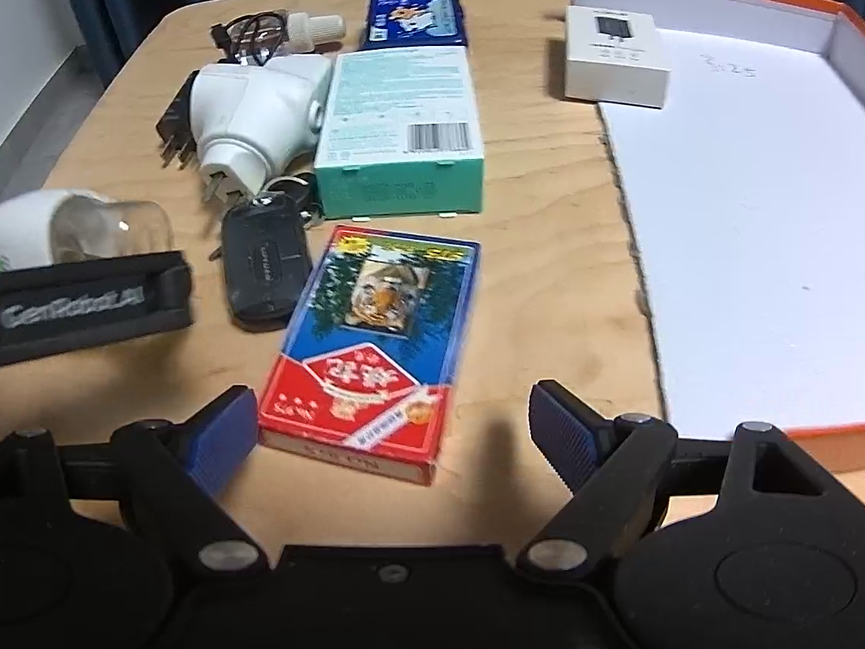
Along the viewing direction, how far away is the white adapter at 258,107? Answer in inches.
8.7in
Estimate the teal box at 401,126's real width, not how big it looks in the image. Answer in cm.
6.2cm
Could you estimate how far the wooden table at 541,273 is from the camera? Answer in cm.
19.6cm
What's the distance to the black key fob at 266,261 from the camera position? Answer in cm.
19.7cm
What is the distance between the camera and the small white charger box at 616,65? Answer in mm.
246mm
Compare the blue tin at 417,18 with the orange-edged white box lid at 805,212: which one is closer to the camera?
The orange-edged white box lid
